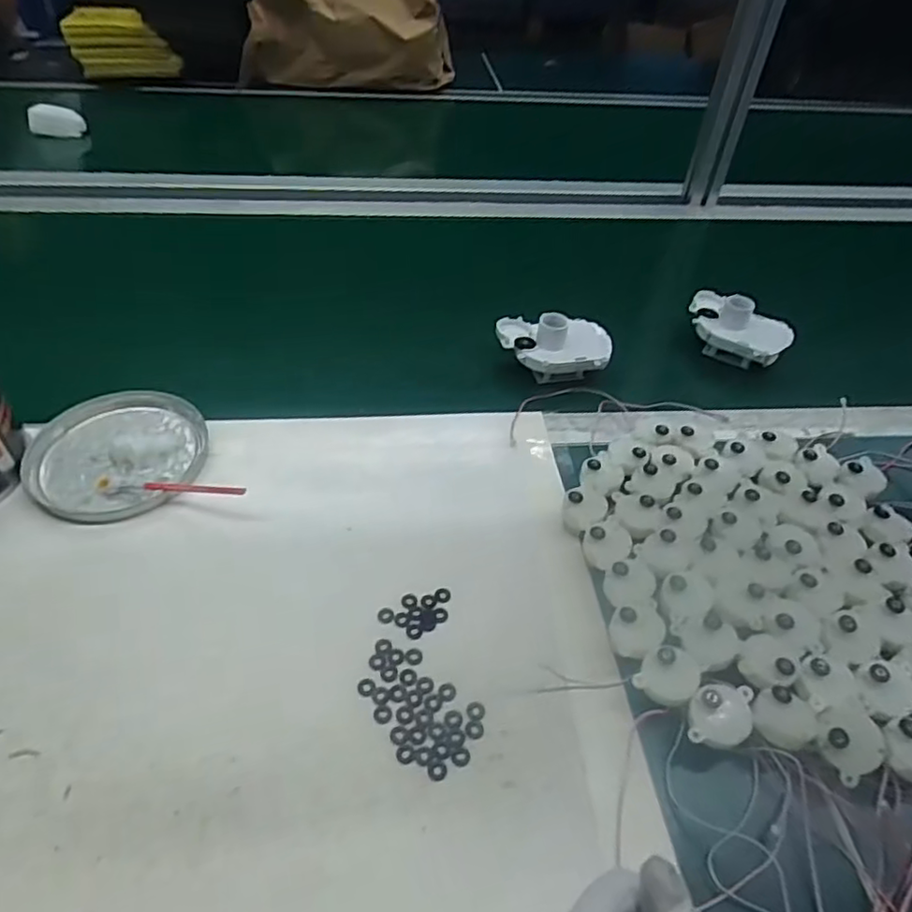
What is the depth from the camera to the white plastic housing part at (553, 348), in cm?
59.1
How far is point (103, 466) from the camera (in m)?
0.48
